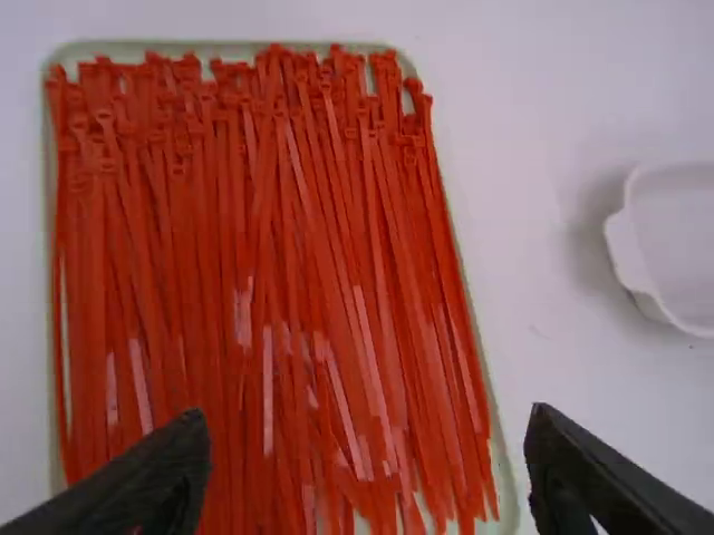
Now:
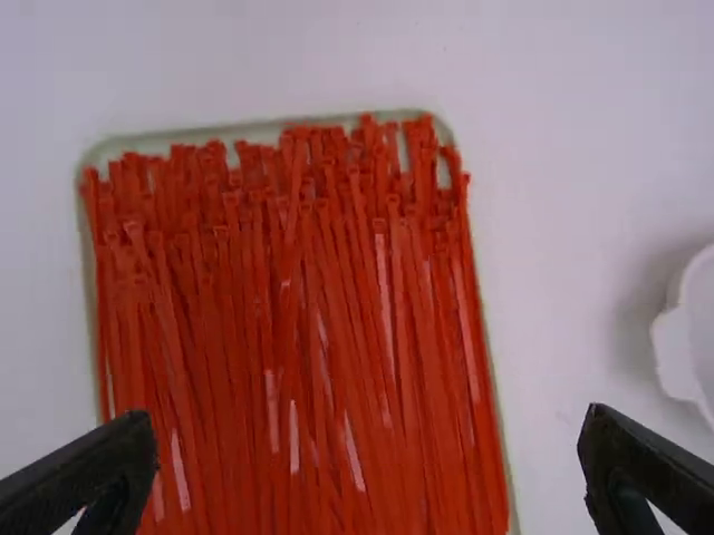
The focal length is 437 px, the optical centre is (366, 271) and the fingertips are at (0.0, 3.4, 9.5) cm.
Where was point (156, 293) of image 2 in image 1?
[124, 182]
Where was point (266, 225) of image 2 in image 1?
[241, 127]
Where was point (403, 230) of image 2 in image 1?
[373, 140]
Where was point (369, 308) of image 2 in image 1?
[343, 206]
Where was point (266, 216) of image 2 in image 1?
[241, 119]
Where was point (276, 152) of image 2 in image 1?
[250, 69]
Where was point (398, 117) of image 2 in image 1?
[364, 50]
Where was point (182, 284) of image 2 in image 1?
[152, 177]
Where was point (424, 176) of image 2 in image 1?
[390, 99]
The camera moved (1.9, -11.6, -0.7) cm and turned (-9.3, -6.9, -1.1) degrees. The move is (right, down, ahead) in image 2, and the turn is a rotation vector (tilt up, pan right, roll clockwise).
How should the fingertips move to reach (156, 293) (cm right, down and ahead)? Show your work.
Same point in image 1: (124, 182)
Lens distortion: small
Without the rotation = (124, 182) rotated by (9.3, 6.9, 1.1) degrees = (182, 108)
Disparity in y = 108 - 293 = -185 px
Pixels from centre = 108 - 271 = -163 px
Depth = (focal length * move down - pixels from centre * move ahead) / disparity = (437 * (-11.6) - (-163) * (-0.7)) / (-185) = (-5069.2 - 114.1) / (-185) = -5183.3 / (-185) = 28.0 cm
Right of the camera = (x - centre x) * depth / focal length = (156 - 366) * 28.0 / 437 = -13.5 cm
Down from the camera = (y - centre y) * depth / focal length = (293 - 271) * 28.0 / 437 = 1.4 cm
From the fingertips = (right, down, depth) - fingertips = (-13.5, 1.4, 28.0) - (0.0, 3.4, 9.5) = (-13.5, -2.0, 18.5) cm
Is that point where the fingertips would close? no
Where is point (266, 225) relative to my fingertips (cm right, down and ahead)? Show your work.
Same point in image 1: (241, 127)
Lens distortion: small
Without the rotation = (241, 127) rotated by (9.3, 6.9, 1.1) degrees = (293, 46)
Disparity in y = 46 - 225 = -179 px
Pixels from centre = 46 - 271 = -225 px
Depth = (focal length * move down - pixels from centre * move ahead) / disparity = (437 * (-11.6) - (-225) * (-0.7)) / (-179) = (-5069.2 - 157.5) / (-179) = -5226.7 / (-179) = 29.2 cm
Right of the camera = (x - centre x) * depth / focal length = (266 - 366) * 29.2 / 437 = -6.7 cm
Down from the camera = (y - centre y) * depth / focal length = (225 - 271) * 29.2 / 437 = -3.1 cm
From the fingertips = (right, down, depth) - fingertips = (-6.7, -3.1, 29.2) - (0.0, 3.4, 9.5) = (-6.7, -6.5, 19.7) cm
Is that point where the fingertips would close? no
